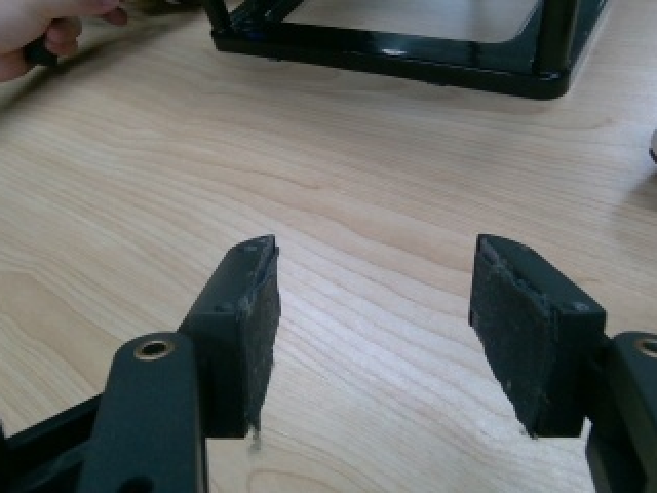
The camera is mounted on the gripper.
camera range to the point at (350, 393) ... 17cm.
the point at (107, 214) / the point at (350, 393) distance ... 19cm.
distance from the point at (426, 44) to the point at (516, 66) ... 6cm.
the point at (426, 44) observed depth ... 28cm.
the point at (95, 103) depth (from camera) ... 36cm.
